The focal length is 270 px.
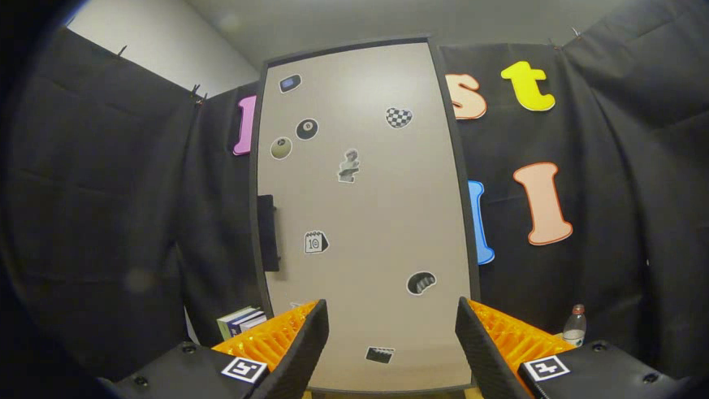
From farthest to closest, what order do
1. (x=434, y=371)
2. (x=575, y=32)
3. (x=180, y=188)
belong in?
(x=180, y=188)
(x=575, y=32)
(x=434, y=371)

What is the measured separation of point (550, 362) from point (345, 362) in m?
0.46

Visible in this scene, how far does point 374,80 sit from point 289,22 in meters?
2.39

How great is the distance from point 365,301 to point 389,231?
14.3 centimetres

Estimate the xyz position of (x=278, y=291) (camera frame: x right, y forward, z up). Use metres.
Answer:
(-0.147, 0.459, -0.194)

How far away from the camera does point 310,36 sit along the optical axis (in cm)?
213.4

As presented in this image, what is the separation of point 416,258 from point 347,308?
15.6 centimetres

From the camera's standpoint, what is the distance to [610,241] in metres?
0.56

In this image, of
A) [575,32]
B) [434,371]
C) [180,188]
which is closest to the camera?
[434,371]

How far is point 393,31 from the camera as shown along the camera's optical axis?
78.81 inches

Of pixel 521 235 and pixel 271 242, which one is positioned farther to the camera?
pixel 521 235

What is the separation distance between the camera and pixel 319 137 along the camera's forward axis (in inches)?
18.63

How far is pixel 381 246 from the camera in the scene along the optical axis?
423mm

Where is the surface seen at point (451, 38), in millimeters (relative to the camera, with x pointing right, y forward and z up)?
(804, 1863, 1677)

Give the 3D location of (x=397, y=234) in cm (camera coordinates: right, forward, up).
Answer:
(6.8, 41.9, -6.4)

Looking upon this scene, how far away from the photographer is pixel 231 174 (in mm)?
1170

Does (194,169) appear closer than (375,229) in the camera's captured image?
No

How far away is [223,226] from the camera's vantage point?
3.781 feet

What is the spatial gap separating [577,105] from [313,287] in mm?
1088

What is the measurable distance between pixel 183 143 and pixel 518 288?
5.879 ft

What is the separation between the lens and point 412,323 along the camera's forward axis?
0.39m

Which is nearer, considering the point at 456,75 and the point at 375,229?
the point at 375,229

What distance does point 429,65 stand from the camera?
43.8 cm
